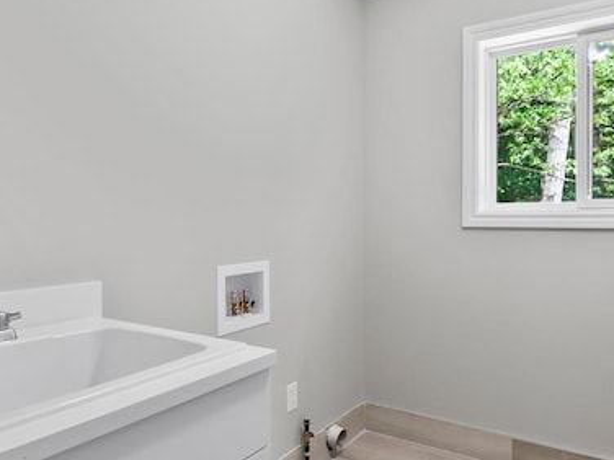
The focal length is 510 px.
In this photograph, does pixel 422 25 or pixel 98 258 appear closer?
pixel 98 258

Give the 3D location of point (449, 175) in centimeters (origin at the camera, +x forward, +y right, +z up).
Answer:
(239, 68, 26)

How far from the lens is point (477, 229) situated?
7.59 feet

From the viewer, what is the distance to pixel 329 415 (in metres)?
2.39

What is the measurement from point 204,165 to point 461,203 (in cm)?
122

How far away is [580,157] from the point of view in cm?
216

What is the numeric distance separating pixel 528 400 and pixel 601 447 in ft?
1.04

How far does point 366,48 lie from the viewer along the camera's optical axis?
264 cm

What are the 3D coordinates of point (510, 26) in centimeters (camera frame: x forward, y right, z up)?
(221, 89, 89)

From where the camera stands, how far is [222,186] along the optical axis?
6.03ft

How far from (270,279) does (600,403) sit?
1.43 m

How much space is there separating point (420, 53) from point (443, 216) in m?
0.80

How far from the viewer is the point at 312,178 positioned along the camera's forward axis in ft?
7.49

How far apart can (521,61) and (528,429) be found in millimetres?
1658

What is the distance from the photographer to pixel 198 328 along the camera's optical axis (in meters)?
1.75

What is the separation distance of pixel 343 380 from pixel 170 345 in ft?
5.00

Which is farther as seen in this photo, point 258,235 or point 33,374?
point 258,235

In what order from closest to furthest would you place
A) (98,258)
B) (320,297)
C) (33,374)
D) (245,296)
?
(33,374), (98,258), (245,296), (320,297)

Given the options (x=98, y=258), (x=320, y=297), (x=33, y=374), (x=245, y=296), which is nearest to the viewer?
(x=33, y=374)

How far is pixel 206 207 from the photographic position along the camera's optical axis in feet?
5.83

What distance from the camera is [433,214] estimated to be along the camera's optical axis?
244 centimetres

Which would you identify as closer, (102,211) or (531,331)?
(102,211)

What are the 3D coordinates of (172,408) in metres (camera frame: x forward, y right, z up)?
(0.85, -0.22, -0.30)
